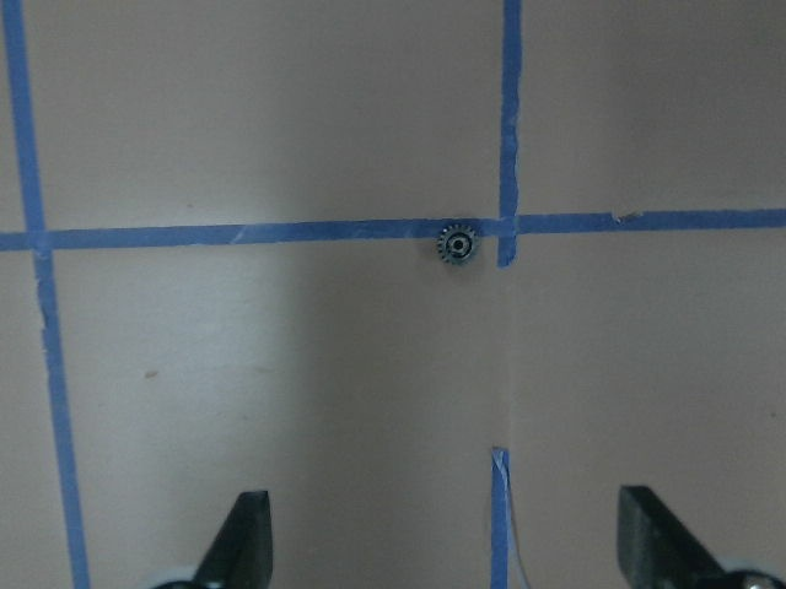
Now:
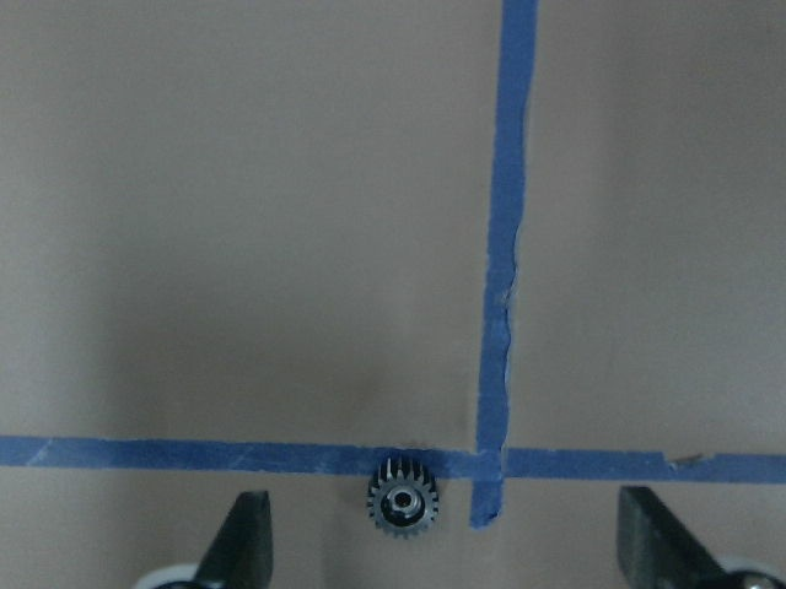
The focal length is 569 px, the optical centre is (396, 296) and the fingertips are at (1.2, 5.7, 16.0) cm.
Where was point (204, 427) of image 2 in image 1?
[337, 212]
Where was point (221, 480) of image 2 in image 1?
[348, 246]
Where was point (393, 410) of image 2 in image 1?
[449, 194]
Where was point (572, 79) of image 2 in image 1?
out of view
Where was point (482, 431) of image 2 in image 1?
[502, 205]
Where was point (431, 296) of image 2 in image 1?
[468, 122]
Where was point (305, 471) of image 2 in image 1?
[398, 237]
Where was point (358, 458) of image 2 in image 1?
[429, 226]
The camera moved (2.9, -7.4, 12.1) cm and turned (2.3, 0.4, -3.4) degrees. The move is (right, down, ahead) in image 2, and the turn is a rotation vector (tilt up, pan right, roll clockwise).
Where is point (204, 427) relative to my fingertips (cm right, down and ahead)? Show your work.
Same point in image 1: (337, 212)
Lens distortion: small
With the camera's turn undone = (337, 212) rotated by (-2.3, -0.4, 3.4) degrees = (338, 232)
Disparity in y = 232 - 427 = -195 px
Pixels from centre = 232 - 296 = -64 px
Depth = (focal length * move down - pixels from centre * move ahead) / disparity = (569 * (-7.4) - (-64) * 12.1) / (-195) = (-4210.6 - (-774.4)) / (-195) = -3436.2 / (-195) = 17.6 cm
Right of the camera = (x - centre x) * depth / focal length = (204 - 396) * 17.6 / 569 = -5.9 cm
Down from the camera = (y - centre y) * depth / focal length = (427 - 296) * 17.6 / 569 = 4.1 cm
From the fingertips = (right, down, depth) - fingertips = (-5.9, 4.1, 17.6) - (1.2, 5.7, 16.0) = (-7.1, -1.6, 1.6) cm
Would the fingertips close on that exact spot? no
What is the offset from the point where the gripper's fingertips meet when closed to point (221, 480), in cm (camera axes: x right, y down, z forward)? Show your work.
Same point in image 1: (348, 246)
Lens distortion: small
With the camera's turn undone = (348, 246) rotated by (-2.3, -0.4, 3.4) degrees = (347, 266)
Disparity in y = 266 - 480 = -214 px
Pixels from centre = 266 - 296 = -30 px
Depth = (focal length * move down - pixels from centre * move ahead) / disparity = (569 * (-7.4) - (-30) * 12.1) / (-214) = (-4210.6 - (-363)) / (-214) = -3847.6 / (-214) = 18.0 cm
Right of the camera = (x - centre x) * depth / focal length = (221 - 396) * 18.0 / 569 = -5.5 cm
Down from the camera = (y - centre y) * depth / focal length = (480 - 296) * 18.0 / 569 = 5.8 cm
From the fingertips = (right, down, depth) - fingertips = (-5.5, 5.8, 18.0) - (1.2, 5.7, 16.0) = (-6.7, 0.1, 2.0) cm
Would the fingertips close on that exact spot? no
